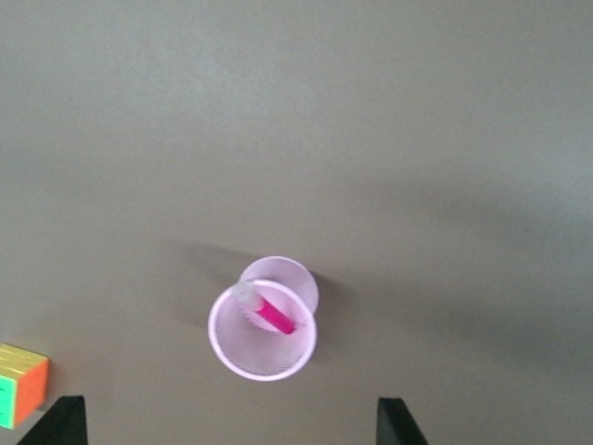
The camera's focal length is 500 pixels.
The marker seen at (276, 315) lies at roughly 45.3 cm from the camera.
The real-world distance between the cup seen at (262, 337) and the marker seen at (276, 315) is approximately 4.8 cm.
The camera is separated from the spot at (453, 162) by 46.2 cm.
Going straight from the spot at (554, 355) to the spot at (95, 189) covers 48.4 cm.
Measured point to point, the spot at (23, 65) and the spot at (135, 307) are 27.3 cm apart.
